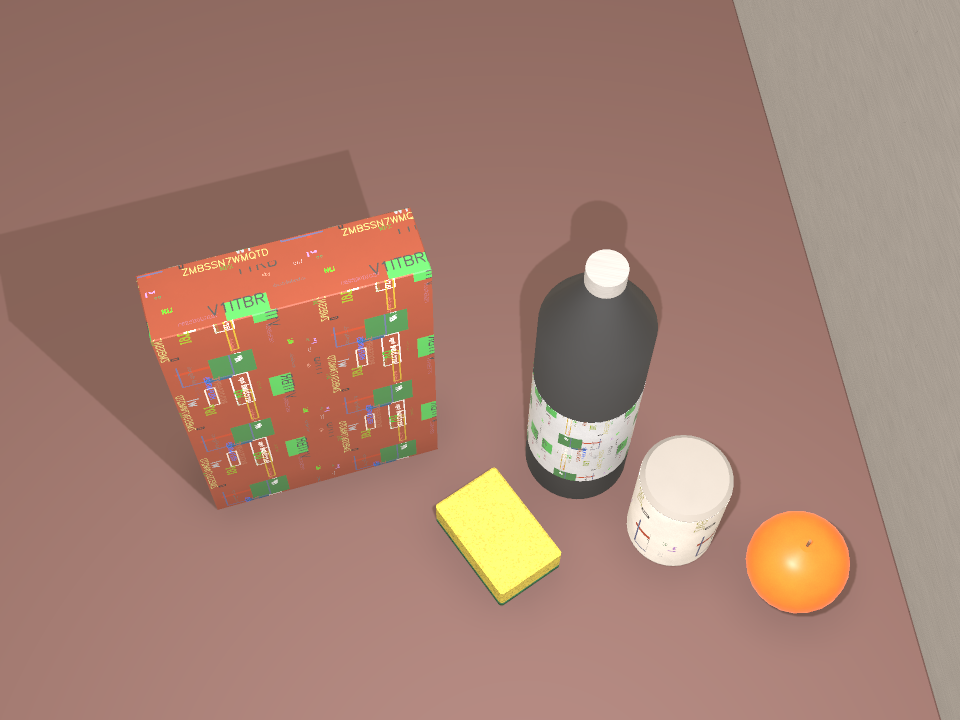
Please tell me the depth of the can at (679, 499) as seen from the camera. Give it in millimetres.
=> 1136 mm
Camera distance of the bottle at (588, 377)? Give it in millimetres.
=> 1049 mm
Give an estimate of the distance between the point at (590, 243) and the can at (679, 499). Give it in millimetres.
=> 326 mm
I need to know if the box at (300, 355) is closer than 1600 mm to the camera. Write 1 for yes and 0 for no.
=> 1
Is the sponge at (498, 536) nearer the camera than the point at (377, 280), or is it the reverse?
=> the point at (377, 280)
